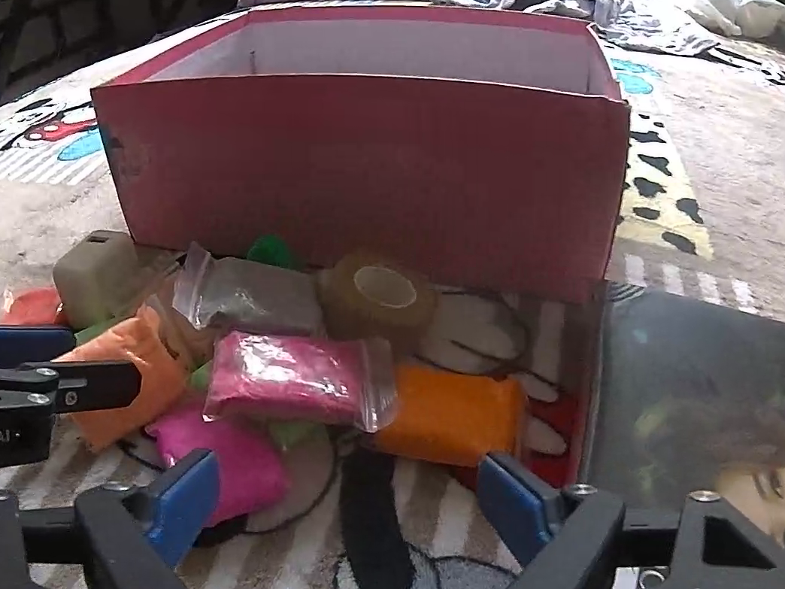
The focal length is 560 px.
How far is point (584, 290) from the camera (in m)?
0.26
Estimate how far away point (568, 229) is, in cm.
23.9
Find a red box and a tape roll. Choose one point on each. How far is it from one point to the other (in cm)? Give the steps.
Red box: pixel (458, 142), depth ≈ 22.8 cm
Tape roll: pixel (371, 296), depth ≈ 23.6 cm
Gap in the image plane ≈ 7.6 cm
Depth gap = 23.6 − 22.8 = 0.8 cm
Straight-line distance = √(gap in the image plane² + depth gap²) = √(7.6² + 0.8²) = 7.6 cm
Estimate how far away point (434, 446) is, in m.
0.20
